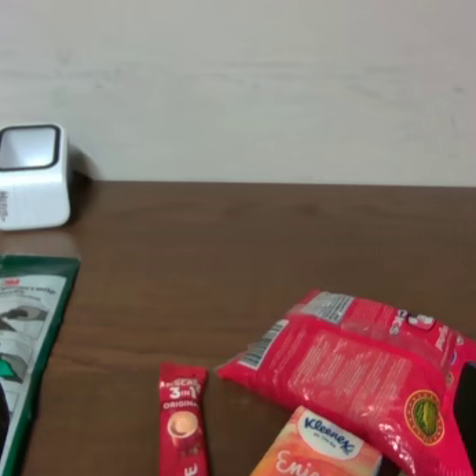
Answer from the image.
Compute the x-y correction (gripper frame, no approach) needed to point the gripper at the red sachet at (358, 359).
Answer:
In the tool frame, pointing the fingers straight at the red sachet at (358, 359) calls for a shift of 84 millimeters to the right and 107 millimeters down.
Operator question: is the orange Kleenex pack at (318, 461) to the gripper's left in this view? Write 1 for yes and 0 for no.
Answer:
0
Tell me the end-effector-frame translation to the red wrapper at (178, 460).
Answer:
25 millimeters to the left, 144 millimeters down and 107 millimeters forward to get there.
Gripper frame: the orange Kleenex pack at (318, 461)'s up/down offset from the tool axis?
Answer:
That's 127 millimeters down, gripper frame.
